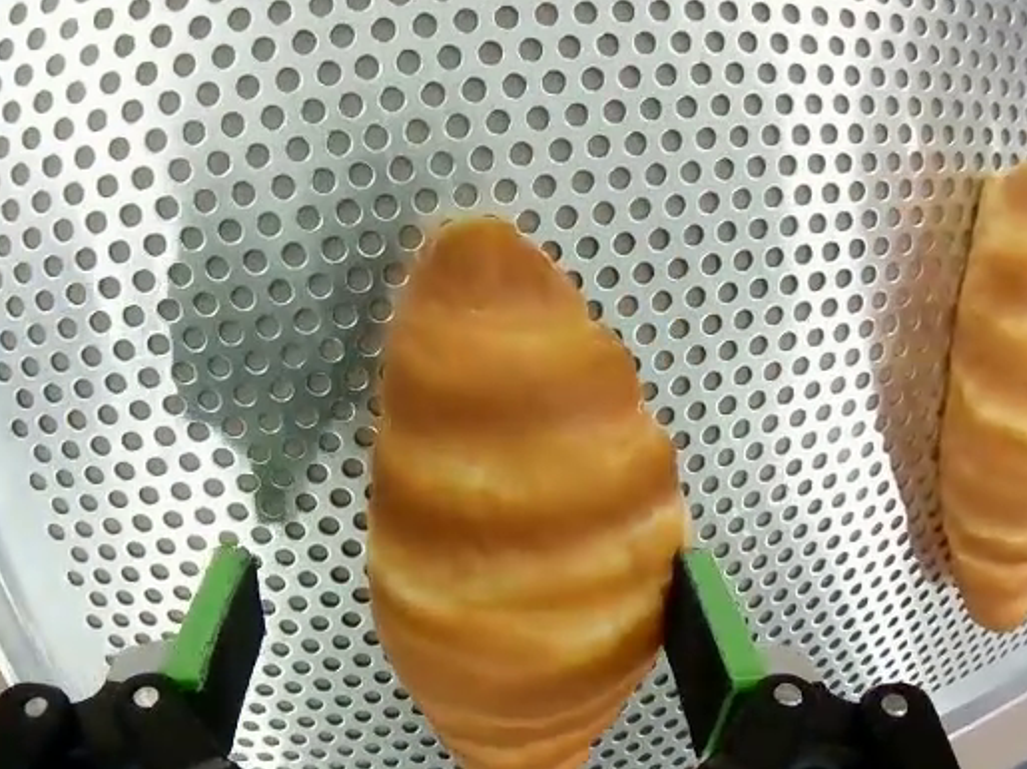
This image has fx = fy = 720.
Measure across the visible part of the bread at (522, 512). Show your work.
Physical size ≈ 5.9 cm
Edges: (372, 502), (682, 524)
Apparent size = √((682 - 372)² + (524 - 502)²) = 311 px
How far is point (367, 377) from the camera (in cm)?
15.2
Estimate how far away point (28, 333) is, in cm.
14.0
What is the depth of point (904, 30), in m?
0.139
